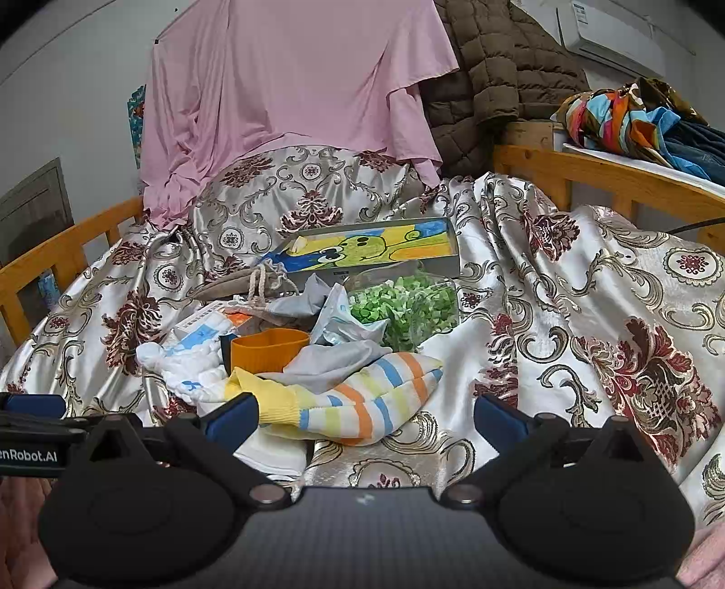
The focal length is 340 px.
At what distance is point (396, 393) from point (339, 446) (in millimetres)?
67

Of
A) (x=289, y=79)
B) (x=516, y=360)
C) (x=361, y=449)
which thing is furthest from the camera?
(x=289, y=79)

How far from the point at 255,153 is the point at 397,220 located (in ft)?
1.819

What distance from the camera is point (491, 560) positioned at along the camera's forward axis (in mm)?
38

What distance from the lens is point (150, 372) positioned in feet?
0.930

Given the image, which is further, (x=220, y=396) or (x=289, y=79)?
(x=289, y=79)

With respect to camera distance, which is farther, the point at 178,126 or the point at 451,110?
the point at 178,126

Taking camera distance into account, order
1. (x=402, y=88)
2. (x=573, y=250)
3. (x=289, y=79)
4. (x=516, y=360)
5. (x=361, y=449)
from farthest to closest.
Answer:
(x=289, y=79), (x=402, y=88), (x=573, y=250), (x=516, y=360), (x=361, y=449)

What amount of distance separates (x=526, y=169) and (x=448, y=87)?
37.4 centimetres

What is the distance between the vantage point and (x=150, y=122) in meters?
0.976

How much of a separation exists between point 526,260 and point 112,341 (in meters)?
0.576

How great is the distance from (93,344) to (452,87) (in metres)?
1.061

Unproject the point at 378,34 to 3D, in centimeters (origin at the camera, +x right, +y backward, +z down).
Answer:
(4.2, -96.1, -108.5)

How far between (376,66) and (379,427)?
1.289 m

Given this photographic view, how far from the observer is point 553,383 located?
0.927 ft

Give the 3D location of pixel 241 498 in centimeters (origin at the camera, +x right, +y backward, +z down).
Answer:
(-2.4, -5.5, 3.6)

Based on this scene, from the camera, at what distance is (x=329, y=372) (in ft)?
0.991

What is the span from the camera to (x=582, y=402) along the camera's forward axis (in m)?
0.243

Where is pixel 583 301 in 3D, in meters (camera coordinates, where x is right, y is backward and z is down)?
(0.271, -0.359, -0.016)

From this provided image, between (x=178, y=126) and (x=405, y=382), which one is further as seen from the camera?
(x=178, y=126)

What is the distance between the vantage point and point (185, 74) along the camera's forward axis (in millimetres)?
939

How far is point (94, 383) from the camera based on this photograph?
0.299 meters

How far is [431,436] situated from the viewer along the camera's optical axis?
0.927 feet
